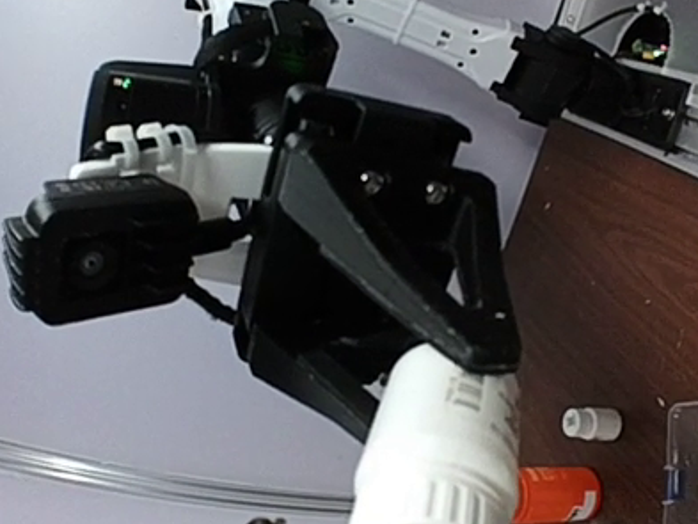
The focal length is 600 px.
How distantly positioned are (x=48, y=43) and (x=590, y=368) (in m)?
0.73

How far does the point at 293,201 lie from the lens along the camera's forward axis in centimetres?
16.6

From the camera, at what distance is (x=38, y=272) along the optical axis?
0.466ft

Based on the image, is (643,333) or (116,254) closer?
(116,254)

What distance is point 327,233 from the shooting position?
15.6cm

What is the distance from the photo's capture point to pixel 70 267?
147 mm

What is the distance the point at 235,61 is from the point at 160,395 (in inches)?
28.12

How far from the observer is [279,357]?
182mm

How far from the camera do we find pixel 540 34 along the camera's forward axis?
495mm

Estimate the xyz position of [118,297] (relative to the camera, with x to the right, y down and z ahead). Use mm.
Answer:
(-66, 10, 162)

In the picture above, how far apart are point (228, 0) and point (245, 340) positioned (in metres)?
0.26

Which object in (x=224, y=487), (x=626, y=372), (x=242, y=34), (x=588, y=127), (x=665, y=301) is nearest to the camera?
(x=242, y=34)

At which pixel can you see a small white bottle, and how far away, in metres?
(592, 421), 0.487 metres

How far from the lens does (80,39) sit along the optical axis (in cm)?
66.5

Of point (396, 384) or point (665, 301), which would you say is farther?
point (665, 301)

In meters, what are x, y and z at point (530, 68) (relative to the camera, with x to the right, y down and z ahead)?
(0.160, -0.175, 0.501)

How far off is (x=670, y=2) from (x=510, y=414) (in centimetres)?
56.3

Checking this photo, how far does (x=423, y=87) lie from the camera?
74.5 cm
